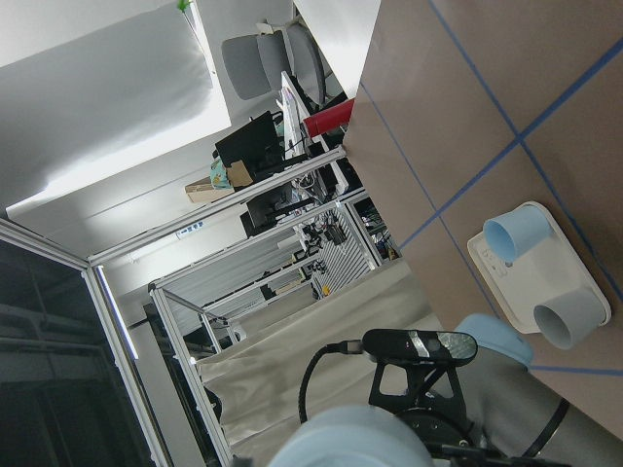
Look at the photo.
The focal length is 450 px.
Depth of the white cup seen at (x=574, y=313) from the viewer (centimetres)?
67 centimetres

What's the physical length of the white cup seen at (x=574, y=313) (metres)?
0.10 metres

